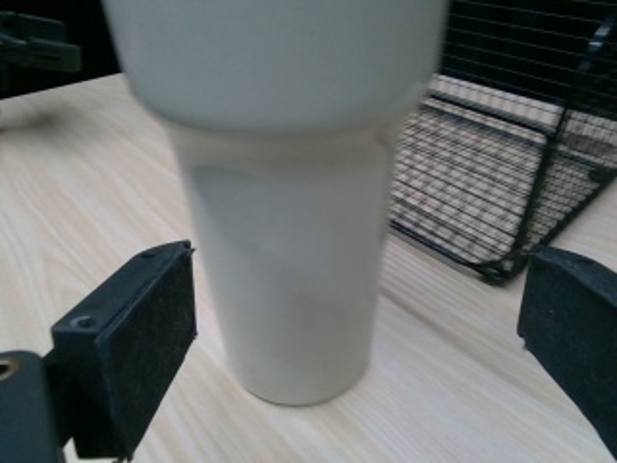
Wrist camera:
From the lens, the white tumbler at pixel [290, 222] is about 133 millimeters away.
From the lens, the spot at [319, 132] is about 112 millimeters away.
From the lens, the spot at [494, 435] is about 186 millimeters away.
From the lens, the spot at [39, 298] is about 257 millimeters away.
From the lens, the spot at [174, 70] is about 107 millimeters away.
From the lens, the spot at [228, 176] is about 126 millimeters away.
